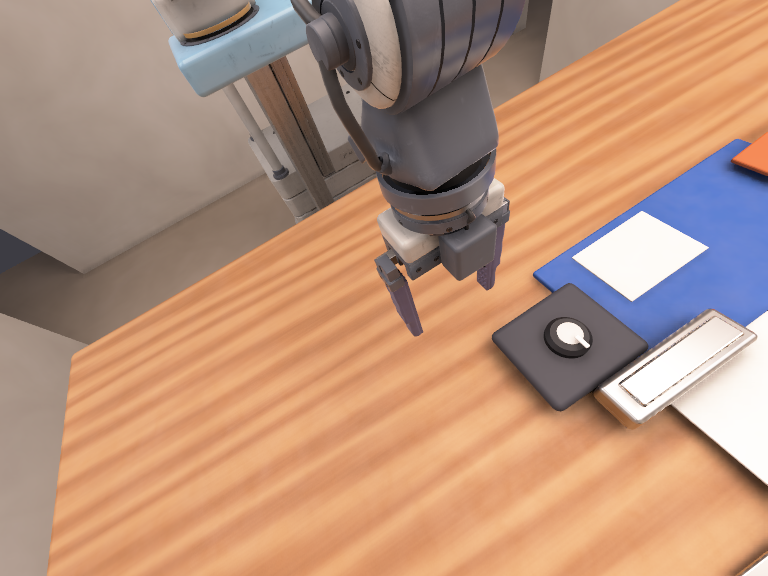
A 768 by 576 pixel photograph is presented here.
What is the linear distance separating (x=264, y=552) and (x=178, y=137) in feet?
6.97

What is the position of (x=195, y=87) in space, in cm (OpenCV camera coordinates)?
(-27.2, -29.0, 44.2)

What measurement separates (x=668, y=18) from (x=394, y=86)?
1.03 metres

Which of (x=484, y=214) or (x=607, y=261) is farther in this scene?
(x=607, y=261)

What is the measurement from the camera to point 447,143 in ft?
0.49

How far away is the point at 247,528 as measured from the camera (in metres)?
0.36

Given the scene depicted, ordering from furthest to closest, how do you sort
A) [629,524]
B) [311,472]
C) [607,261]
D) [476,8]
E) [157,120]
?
1. [157,120]
2. [607,261]
3. [311,472]
4. [629,524]
5. [476,8]

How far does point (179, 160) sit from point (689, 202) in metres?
2.28

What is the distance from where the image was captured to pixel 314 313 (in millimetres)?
499

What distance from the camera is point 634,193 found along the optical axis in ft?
1.57

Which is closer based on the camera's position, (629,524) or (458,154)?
(458,154)

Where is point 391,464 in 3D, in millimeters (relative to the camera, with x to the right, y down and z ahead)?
(9, 207, 359)

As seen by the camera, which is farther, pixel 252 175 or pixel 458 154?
pixel 252 175

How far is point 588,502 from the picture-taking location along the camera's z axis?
11.87 inches

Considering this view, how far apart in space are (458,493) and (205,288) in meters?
0.55

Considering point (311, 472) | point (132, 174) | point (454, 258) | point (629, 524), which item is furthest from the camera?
point (132, 174)

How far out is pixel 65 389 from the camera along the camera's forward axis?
1.35 metres

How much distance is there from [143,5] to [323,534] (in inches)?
83.73

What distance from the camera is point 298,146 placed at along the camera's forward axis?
2.629 ft

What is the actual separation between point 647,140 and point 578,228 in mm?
234

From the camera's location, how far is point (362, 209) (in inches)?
23.83

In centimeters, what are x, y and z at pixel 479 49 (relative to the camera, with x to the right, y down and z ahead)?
(3.7, -9.2, 11.8)

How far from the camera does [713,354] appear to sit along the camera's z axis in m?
0.30
